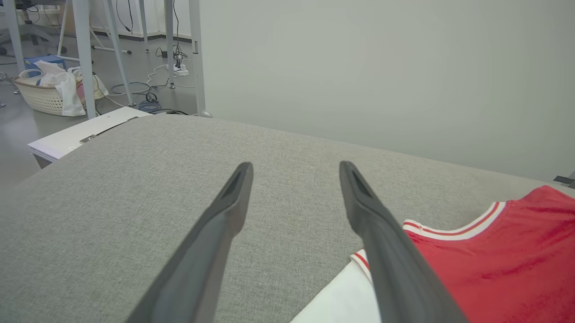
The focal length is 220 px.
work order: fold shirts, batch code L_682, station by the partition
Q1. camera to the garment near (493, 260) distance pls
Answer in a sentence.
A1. The scene depth at the garment near (493, 260) is 22.7 cm.

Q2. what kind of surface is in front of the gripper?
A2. a grey, fabric-like surface

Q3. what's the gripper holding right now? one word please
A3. nothing

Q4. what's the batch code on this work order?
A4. L_682

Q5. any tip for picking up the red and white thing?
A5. pinch a fold of the fabric

